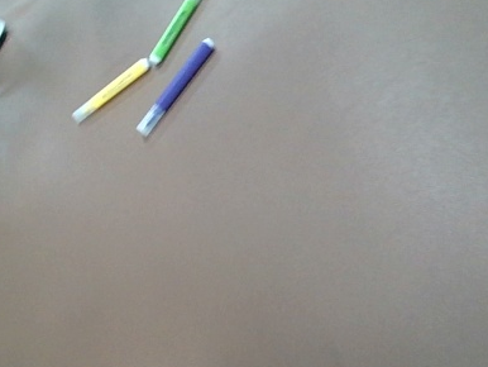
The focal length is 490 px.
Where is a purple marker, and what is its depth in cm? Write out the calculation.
Pixel: (204, 52)
Endpoints: (140, 134), (212, 40)
Apparent size = √((212 − 140)² + (134 − 40)²) = 118 px
Actual size ≈ 13.4 cm
Depth = focal length × actual size / apparent size = 490 × 13.4 / 118 = 55.6 cm
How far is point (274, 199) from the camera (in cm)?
40.8
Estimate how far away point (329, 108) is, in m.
0.42
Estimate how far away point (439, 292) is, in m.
0.30
